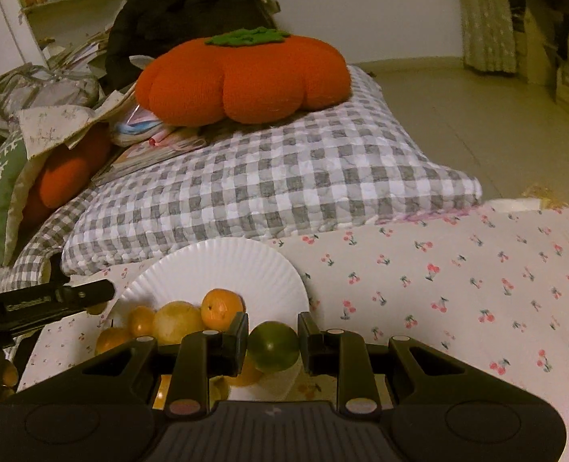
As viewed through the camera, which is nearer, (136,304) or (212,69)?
(136,304)

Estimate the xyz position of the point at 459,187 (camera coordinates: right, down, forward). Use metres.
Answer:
(0.196, -0.051, 0.293)

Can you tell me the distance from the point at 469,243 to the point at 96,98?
3.513 ft

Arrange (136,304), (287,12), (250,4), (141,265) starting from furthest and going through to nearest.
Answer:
1. (287,12)
2. (250,4)
3. (141,265)
4. (136,304)

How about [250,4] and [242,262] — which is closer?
[242,262]

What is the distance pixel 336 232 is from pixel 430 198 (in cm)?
11.1

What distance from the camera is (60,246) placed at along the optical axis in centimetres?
43.3

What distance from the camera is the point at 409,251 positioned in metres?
0.272

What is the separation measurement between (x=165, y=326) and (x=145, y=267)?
16.4 centimetres

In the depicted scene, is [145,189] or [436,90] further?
[436,90]

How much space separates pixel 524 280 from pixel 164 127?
1.981 feet

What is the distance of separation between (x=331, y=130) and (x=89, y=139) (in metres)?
0.514

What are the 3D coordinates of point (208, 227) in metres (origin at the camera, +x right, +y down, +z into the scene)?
(-0.090, -0.004, 0.346)

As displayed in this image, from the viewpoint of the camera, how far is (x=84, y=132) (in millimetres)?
473

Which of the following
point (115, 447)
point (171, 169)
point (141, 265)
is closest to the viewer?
point (115, 447)

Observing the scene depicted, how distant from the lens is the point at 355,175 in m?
0.309

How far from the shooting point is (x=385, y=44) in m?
1.740

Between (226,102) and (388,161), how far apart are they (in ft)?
0.726

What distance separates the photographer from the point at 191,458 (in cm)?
3.8

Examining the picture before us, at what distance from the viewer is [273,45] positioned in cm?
39.8

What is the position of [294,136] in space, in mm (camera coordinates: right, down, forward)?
(13, -120, 366)

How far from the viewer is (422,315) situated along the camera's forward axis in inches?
8.86

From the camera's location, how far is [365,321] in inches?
9.34
